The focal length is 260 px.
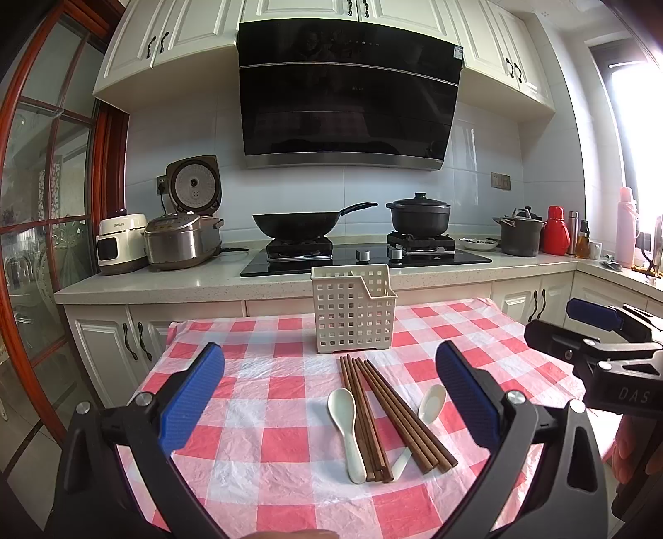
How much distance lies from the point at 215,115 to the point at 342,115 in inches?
24.53

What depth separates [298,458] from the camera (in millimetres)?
232

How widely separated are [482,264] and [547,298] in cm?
43.5

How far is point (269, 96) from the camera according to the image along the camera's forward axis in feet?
2.608

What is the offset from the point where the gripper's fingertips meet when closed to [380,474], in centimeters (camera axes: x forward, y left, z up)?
(7.1, -5.2, -17.3)

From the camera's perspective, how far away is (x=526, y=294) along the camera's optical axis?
0.755 meters

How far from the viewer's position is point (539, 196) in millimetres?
1155

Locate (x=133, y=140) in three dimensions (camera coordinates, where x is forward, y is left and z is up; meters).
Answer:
(0.929, 1.061, 0.713)

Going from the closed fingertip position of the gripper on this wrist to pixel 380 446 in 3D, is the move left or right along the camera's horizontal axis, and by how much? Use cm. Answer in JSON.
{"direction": "right", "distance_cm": 5.6}

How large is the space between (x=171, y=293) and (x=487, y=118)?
1.789 meters

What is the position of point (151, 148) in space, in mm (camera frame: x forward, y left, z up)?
(965, 920, 642)

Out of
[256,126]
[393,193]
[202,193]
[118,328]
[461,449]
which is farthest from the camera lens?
[393,193]

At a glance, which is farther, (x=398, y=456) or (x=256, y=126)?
(x=256, y=126)

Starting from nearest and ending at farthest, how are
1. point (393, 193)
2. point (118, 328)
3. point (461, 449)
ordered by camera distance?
1. point (461, 449)
2. point (118, 328)
3. point (393, 193)

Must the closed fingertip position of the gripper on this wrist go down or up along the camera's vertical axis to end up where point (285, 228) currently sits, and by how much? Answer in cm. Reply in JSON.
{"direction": "up", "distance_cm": 17.5}

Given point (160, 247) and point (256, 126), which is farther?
point (256, 126)

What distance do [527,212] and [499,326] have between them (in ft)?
2.315

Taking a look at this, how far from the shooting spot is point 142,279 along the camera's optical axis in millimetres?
670

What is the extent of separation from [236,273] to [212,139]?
76.7 centimetres

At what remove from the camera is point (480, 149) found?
1.186 metres

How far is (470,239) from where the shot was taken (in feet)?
3.648

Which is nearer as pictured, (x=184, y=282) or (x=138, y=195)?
(x=184, y=282)

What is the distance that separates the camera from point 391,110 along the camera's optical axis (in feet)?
2.911

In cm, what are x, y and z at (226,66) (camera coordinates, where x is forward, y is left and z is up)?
(73.9, 43.4, 85.8)

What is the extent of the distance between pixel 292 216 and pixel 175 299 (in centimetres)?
41.3

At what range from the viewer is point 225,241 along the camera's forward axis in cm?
114.4

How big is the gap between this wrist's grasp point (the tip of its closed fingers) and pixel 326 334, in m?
0.329
